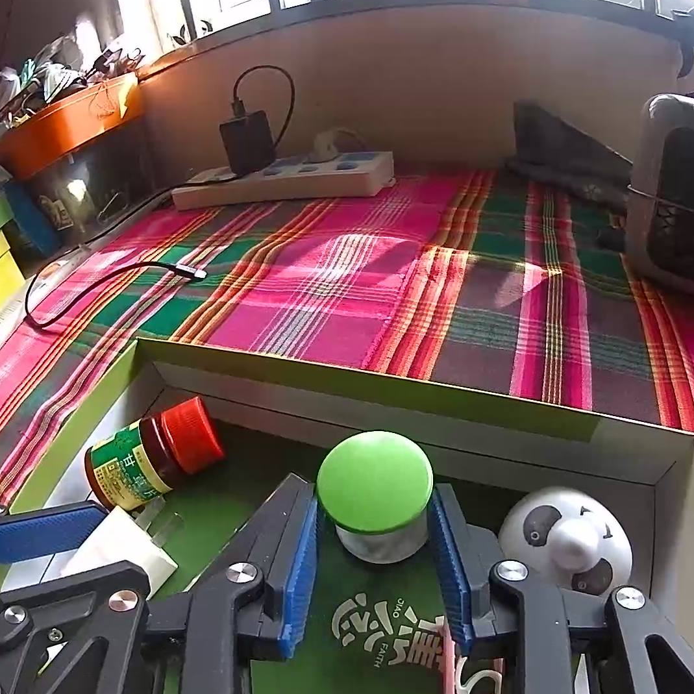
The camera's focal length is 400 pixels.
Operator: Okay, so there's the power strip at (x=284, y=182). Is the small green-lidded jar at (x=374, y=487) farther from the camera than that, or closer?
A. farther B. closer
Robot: B
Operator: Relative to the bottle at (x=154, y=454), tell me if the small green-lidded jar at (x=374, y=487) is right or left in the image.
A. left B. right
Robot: B
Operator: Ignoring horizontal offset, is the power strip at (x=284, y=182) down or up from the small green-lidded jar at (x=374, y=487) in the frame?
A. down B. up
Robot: B
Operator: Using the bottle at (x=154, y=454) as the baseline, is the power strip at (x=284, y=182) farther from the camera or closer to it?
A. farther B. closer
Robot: A
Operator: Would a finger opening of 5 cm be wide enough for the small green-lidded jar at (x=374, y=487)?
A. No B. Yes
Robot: B
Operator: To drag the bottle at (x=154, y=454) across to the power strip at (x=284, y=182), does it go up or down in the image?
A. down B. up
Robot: B
